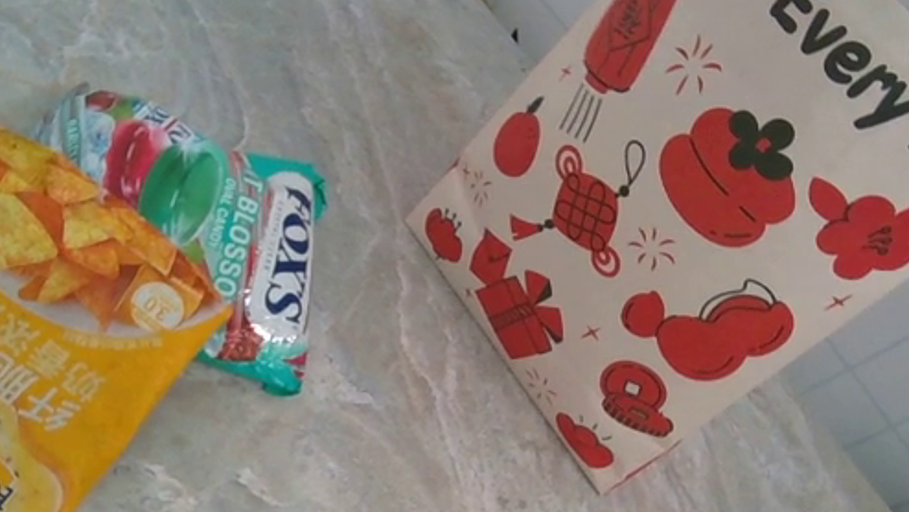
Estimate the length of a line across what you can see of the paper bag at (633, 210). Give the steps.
True size ≈ 25.3 cm
Edges: (479, 321), (907, 15)
Size in the image = √((907 − 479)² + (321 − 15)²) = 526 px
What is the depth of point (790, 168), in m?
0.280
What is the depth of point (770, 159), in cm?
28.3
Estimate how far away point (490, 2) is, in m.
0.771
